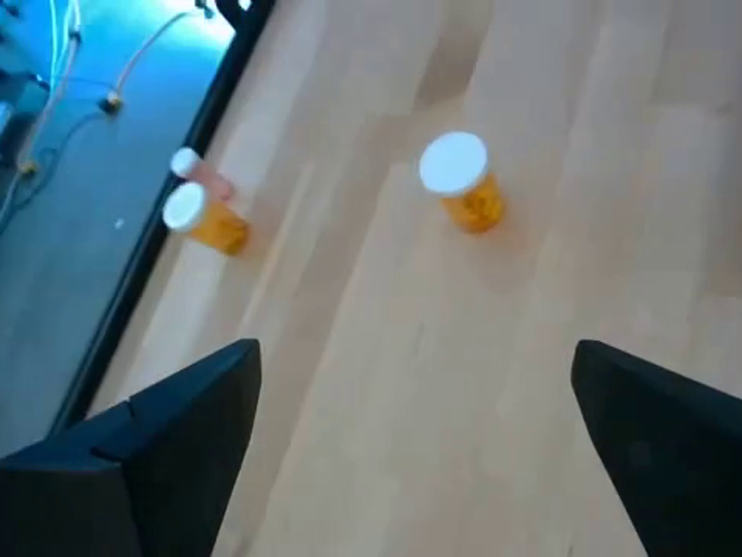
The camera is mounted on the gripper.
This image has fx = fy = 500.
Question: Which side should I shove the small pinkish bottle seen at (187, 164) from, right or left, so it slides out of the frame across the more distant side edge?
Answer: Left.

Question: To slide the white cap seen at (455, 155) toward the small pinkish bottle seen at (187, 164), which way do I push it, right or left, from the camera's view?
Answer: Left.

